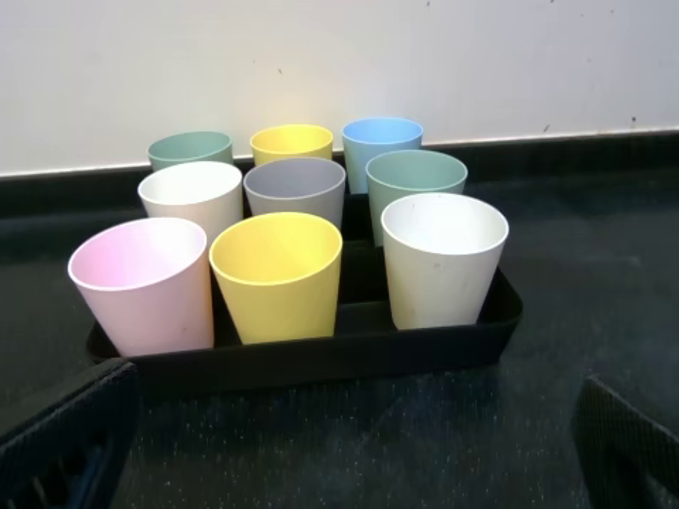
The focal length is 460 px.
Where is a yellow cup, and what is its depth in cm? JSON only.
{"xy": [275, 252], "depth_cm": 29.3}
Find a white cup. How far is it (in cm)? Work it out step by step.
Location: (444, 228)
Opposite edges: (442, 195), (452, 324)
Size in the image = √((452 - 442)² + (324 - 195)²) = 129 px
Real size ≈ 8.3 cm
Distance from the camera = focal length · real size / size in the image = 460 · 8.3 / 129 = 29.6 cm
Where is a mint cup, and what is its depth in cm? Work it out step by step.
Location: (406, 171)
Opposite edges: (369, 207), (447, 156)
Size in the image = √((447 - 369)² + (207 - 156)²) = 93 px
Real size ≈ 7.6 cm
Distance from the camera = focal length · real size / size in the image = 460 · 7.6 / 93 = 37.6 cm
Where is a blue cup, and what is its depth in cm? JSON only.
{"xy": [385, 127], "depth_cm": 45.9}
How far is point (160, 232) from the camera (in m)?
0.287
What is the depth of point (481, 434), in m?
0.251
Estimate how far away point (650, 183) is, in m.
0.523
